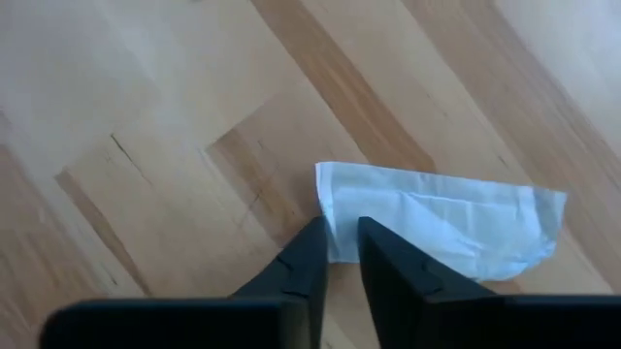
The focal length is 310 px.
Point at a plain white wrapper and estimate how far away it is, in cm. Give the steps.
Position in the image: (483, 224)
Endpoints: (323, 210), (556, 239)
Apparent span = sqrt((556 - 323)^2 + (239 - 210)^2) = 235 px
Physical span ≈ 8.4 cm
Depth = focal length * physical span / apparent span = 310 * 8.4 / 235 = 11.1 cm
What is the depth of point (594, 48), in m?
0.112
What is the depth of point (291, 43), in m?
0.103
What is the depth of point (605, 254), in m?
0.116
